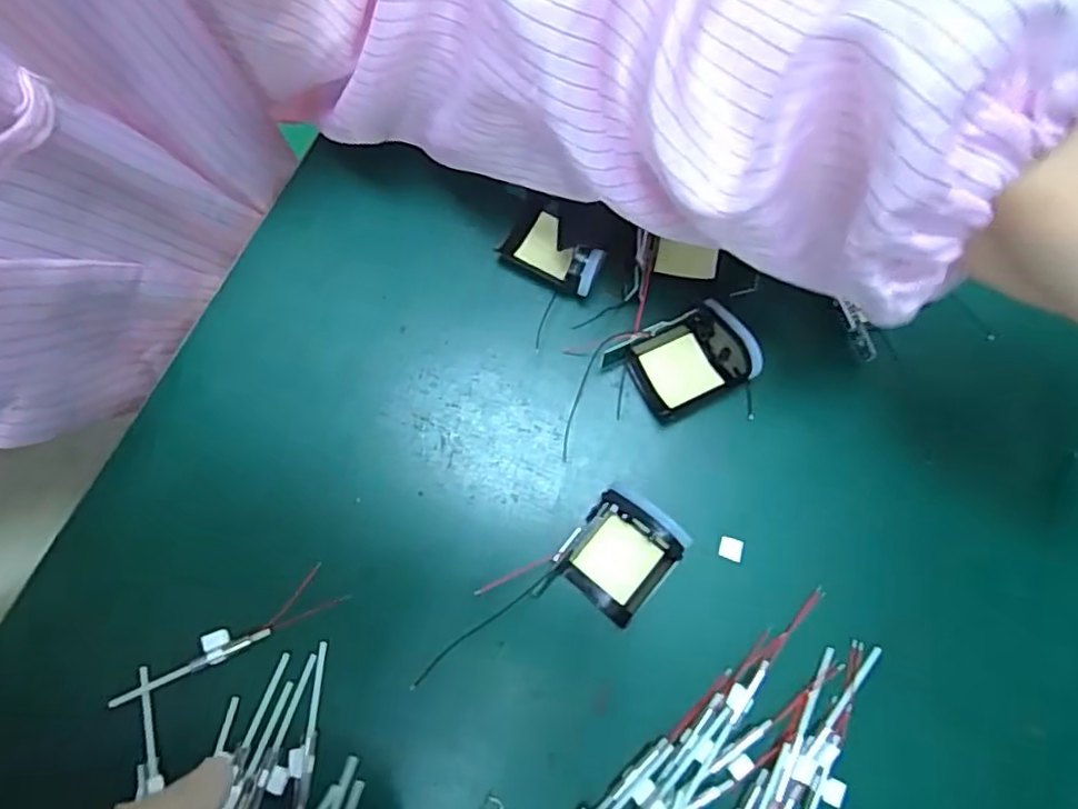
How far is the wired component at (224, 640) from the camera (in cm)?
25.0
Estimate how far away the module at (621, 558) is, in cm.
25.2
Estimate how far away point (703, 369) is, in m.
0.253
